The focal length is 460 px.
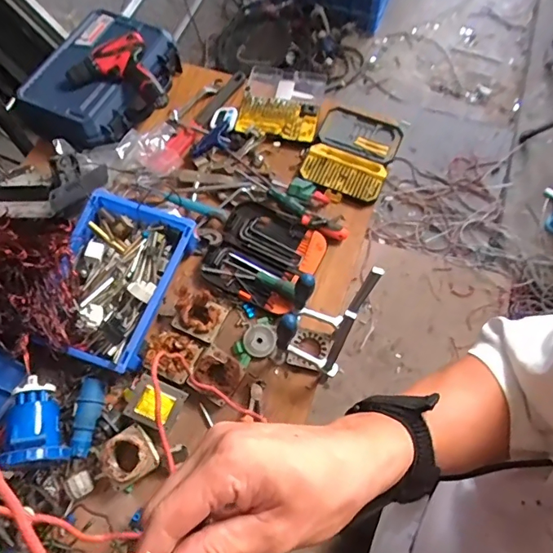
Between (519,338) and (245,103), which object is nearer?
(519,338)

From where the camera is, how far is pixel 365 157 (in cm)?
108.3

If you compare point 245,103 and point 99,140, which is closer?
point 99,140

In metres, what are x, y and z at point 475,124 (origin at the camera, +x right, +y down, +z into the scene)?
(1.073, -0.818, 2.451)

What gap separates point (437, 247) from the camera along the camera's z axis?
191.3 centimetres

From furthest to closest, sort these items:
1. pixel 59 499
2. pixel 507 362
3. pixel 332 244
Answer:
1. pixel 332 244
2. pixel 59 499
3. pixel 507 362

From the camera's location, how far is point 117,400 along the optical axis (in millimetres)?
831

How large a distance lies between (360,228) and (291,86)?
45.2 cm

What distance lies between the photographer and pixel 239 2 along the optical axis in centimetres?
249.9

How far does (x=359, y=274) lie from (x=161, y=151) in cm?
103.0

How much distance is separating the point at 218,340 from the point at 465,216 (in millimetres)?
1524

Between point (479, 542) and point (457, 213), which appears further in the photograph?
point (457, 213)

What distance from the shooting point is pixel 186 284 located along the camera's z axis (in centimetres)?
94.9

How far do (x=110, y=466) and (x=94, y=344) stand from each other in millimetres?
209

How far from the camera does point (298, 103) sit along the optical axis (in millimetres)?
1146

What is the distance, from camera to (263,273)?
923 mm

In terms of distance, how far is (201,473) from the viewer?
0.692 ft

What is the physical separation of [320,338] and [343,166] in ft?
1.431

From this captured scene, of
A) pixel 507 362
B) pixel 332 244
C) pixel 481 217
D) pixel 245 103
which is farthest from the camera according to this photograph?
pixel 481 217

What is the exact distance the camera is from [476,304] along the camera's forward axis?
5.750 ft

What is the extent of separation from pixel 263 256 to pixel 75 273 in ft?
1.200

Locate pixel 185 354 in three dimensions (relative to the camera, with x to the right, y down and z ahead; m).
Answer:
(-0.167, 0.143, 0.838)

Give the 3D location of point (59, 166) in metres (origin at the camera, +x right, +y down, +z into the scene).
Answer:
(-0.439, -0.221, 0.919)
